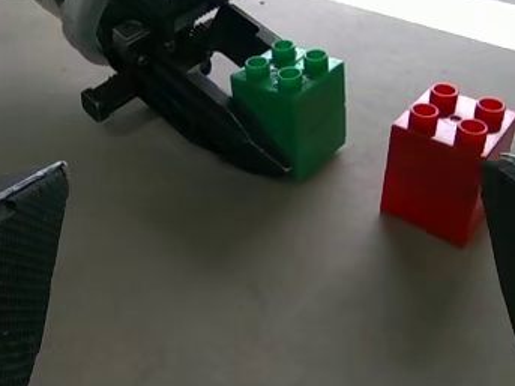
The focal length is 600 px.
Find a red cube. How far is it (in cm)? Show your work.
Location: (442, 138)
Edge pixels: (417, 225), (466, 97)
Size in pixels = √((466 - 417)² + (225 - 97)²) = 137 px
Real size ≈ 4.6 cm
Distance = focal length × real size / size in pixels = 600 × 4.6 / 137 = 20.1 cm
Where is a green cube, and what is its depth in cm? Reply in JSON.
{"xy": [289, 86], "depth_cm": 21.5}
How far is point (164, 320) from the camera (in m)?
0.175
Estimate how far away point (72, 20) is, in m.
0.251
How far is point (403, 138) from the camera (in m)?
0.195
